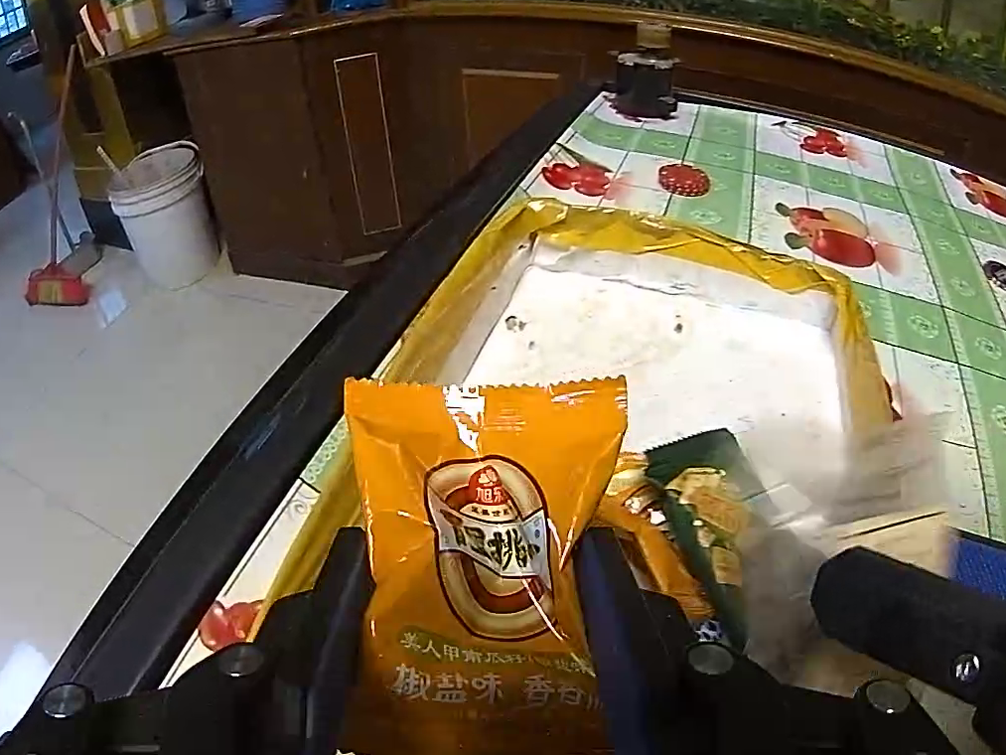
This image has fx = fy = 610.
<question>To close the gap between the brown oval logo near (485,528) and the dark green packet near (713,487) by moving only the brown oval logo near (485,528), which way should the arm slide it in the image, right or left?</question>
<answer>Right</answer>
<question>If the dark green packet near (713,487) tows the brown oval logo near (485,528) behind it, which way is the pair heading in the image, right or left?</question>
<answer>Right</answer>
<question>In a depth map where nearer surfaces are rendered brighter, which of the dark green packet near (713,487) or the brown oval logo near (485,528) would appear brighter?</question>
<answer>The brown oval logo</answer>
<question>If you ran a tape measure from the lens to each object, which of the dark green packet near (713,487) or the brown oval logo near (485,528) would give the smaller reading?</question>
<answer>The brown oval logo</answer>
